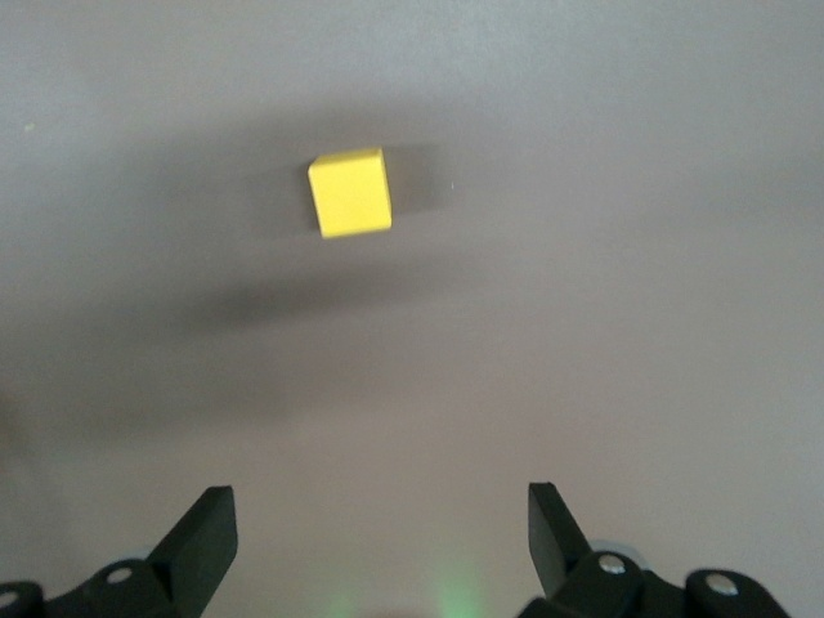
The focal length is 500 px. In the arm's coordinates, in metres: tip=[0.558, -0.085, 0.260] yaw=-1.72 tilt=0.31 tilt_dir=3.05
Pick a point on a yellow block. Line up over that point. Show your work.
Yellow block: at (350, 187)
Going straight down, the gripper lands at: (391, 246)
Gap right in the image ≈ -0.027 m
Gap up in the image ≈ 0.057 m
Image right, in the arm's axes = (cos(yaw), sin(yaw)) = (cos(-1.72), sin(-1.72)) = (-0.149, -0.989)
Image up, in the arm's axes = (-sin(yaw), cos(yaw)) = (0.989, -0.149)
Move = gap right × image right + gap up × image up = -0.027 × (-0.149, -0.989) + 0.057 × (0.989, -0.149) = (0.060, 0.018) m
New position = tip + move = (0.558, -0.085) + (0.060, 0.018) = (0.618, -0.067) m
Distance to move = √(0.060² + 0.018²) = 0.063 m
Lined up to begin with (within 0.02 m)? 0.063 ≥ 0.02, so no
